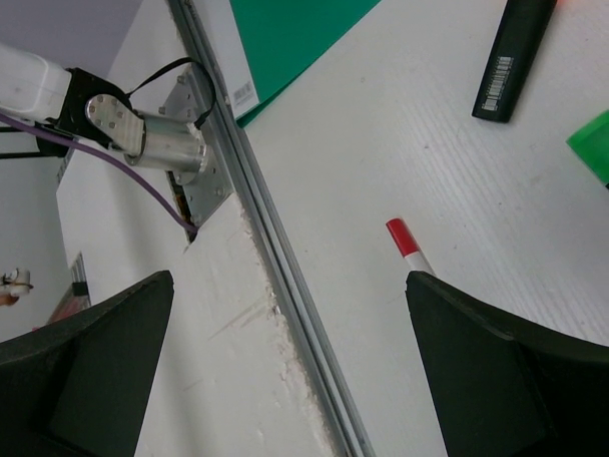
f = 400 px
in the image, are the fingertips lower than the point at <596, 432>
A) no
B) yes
A) no
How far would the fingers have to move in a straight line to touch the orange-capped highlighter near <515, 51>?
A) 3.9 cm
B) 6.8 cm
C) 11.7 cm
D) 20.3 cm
D) 20.3 cm
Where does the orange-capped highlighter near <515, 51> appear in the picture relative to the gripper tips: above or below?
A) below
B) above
B) above
